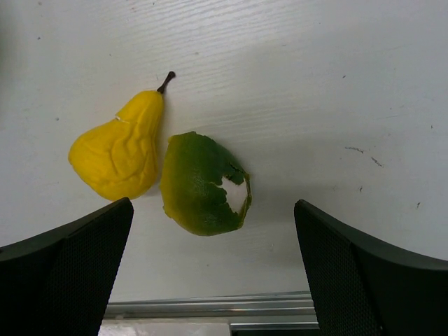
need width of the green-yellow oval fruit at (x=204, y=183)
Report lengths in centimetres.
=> It measures about 7.0 cm.
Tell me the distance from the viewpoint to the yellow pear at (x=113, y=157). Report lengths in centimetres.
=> Around 18.9 cm.
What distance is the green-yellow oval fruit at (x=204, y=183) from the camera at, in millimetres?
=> It's 182 mm away.
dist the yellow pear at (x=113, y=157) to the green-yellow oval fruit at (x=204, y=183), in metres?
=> Roughly 0.067 m.
